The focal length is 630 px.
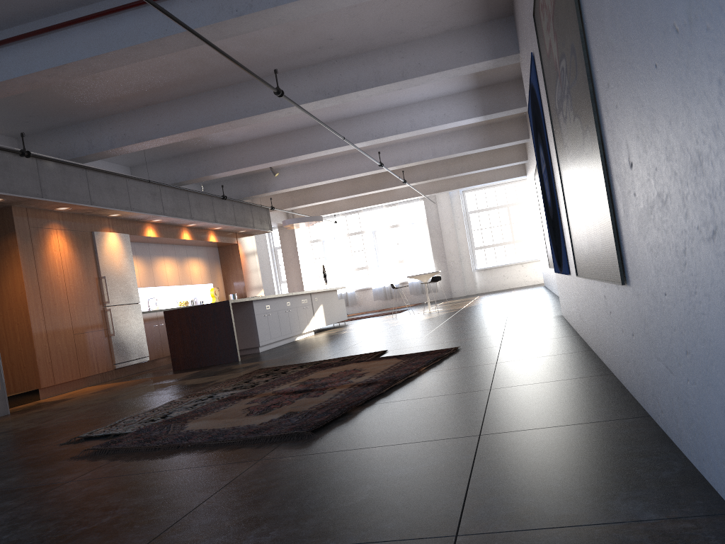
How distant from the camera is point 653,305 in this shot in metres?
2.29

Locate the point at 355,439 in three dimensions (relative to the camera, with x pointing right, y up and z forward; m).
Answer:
(-0.17, -0.79, 3.22)

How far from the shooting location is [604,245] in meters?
3.17

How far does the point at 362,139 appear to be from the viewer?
11557 mm

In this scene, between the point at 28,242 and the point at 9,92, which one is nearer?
the point at 9,92

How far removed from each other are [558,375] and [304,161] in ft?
37.9

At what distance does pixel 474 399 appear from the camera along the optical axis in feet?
12.3

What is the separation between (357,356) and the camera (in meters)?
7.23

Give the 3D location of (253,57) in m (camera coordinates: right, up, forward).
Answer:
(-1.76, 2.95, 8.11)

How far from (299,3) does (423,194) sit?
13292 millimetres

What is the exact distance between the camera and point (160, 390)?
7272 mm

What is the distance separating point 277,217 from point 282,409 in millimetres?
16205

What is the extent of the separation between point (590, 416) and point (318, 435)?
1.46m

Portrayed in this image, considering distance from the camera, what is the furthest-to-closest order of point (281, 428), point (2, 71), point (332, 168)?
point (332, 168), point (2, 71), point (281, 428)

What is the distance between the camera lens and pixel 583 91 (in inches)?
120

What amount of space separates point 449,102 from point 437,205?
11.5 meters

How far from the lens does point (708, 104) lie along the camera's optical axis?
1352mm

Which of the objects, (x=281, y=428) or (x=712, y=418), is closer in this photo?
(x=712, y=418)

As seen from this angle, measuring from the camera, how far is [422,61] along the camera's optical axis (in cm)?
840

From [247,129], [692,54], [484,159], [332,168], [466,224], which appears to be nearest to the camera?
[692,54]

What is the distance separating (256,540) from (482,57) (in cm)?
747

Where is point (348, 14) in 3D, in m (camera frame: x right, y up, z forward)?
(-0.48, 3.17, 7.33)

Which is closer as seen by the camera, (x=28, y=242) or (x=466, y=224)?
(x=28, y=242)
